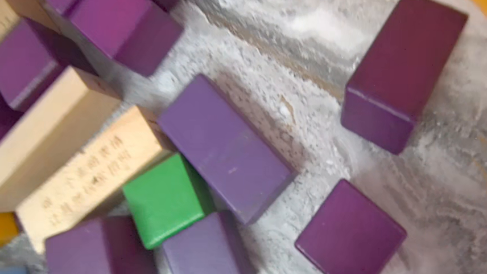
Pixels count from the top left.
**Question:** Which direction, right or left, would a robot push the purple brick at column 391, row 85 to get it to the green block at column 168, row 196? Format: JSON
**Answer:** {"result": "left"}

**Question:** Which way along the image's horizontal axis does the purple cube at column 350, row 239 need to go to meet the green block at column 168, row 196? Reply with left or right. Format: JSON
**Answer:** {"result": "left"}

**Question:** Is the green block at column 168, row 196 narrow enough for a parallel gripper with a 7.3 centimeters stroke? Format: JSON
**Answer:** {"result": true}

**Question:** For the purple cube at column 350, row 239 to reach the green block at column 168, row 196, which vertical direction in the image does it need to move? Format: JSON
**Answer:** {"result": "up"}

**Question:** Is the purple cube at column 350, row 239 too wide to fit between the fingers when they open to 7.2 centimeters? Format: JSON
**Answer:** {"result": false}

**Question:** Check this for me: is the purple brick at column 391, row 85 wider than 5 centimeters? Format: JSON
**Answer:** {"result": false}

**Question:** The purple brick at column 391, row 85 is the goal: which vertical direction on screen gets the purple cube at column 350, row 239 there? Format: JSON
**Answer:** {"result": "up"}

